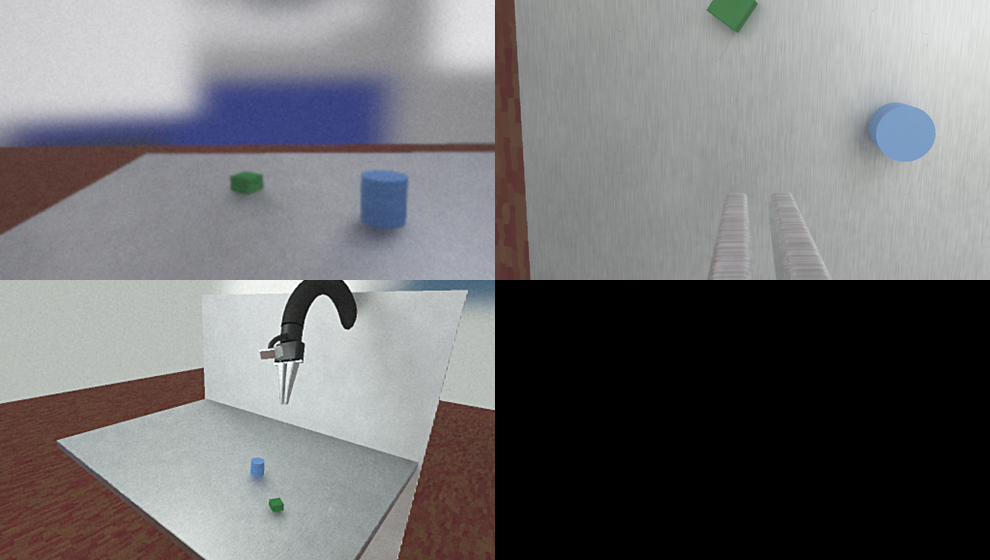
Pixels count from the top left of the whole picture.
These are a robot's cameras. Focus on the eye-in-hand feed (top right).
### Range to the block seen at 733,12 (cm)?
Close to 34.4 cm.

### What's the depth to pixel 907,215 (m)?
Estimated at 0.362 m.

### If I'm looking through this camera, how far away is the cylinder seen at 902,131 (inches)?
Estimated at 12.2 in.

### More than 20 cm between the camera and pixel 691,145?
yes

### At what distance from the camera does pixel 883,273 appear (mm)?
About 374 mm.

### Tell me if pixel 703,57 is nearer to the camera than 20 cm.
no

